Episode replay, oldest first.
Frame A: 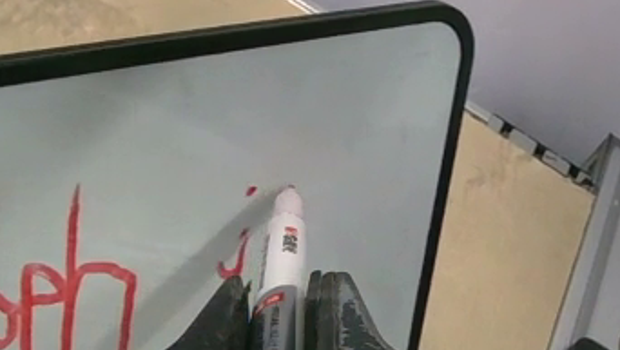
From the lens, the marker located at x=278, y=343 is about 10.7 centimetres away.
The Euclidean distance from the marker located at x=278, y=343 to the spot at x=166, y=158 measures 10.2 centimetres.
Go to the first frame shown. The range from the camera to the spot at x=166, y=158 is 19.9 centimetres.
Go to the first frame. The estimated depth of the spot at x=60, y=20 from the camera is 48.0 centimetres.
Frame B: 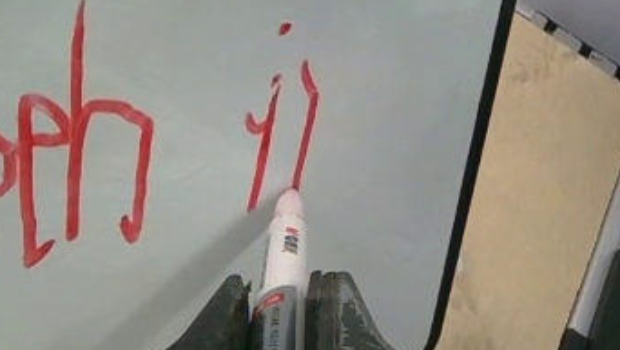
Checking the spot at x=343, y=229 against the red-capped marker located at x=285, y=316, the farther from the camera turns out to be the spot at x=343, y=229.
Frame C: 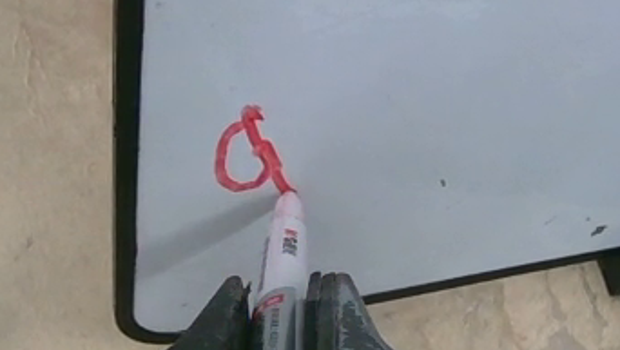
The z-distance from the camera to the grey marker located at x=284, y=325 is 11.3 centimetres.
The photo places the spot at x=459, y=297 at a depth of 31.4 centimetres.
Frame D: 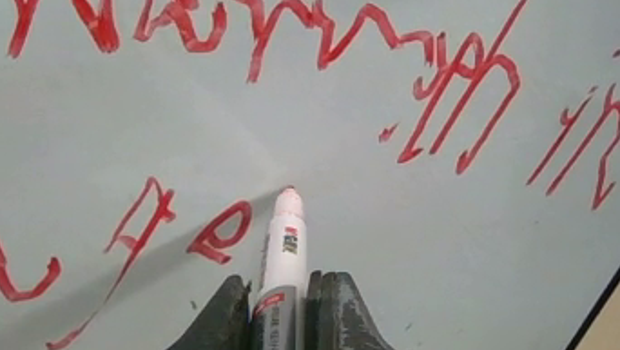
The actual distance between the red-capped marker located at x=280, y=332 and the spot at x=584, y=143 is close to 18.9 centimetres.
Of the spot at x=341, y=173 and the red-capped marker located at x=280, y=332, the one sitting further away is the spot at x=341, y=173.
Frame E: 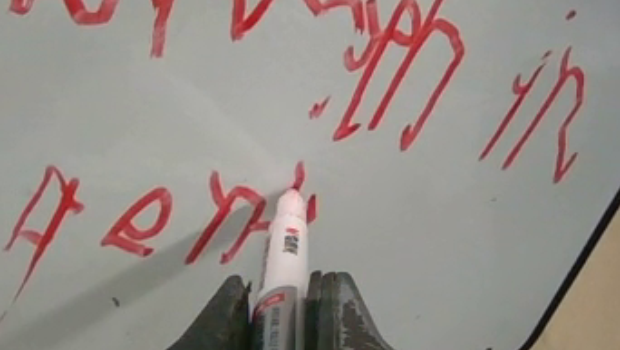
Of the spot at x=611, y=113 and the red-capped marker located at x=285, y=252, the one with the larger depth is the spot at x=611, y=113.
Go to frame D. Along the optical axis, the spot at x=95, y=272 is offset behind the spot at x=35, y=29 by 4.4 centimetres.
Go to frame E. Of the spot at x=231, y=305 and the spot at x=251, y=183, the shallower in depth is the spot at x=231, y=305.
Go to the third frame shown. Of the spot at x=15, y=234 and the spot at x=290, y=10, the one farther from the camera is the spot at x=15, y=234.
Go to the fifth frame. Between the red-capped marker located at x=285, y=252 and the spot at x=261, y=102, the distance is 5.3 centimetres.
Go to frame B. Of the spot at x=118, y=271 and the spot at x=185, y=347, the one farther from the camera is the spot at x=118, y=271.
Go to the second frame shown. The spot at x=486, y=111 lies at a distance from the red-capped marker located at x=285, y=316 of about 15.3 centimetres.
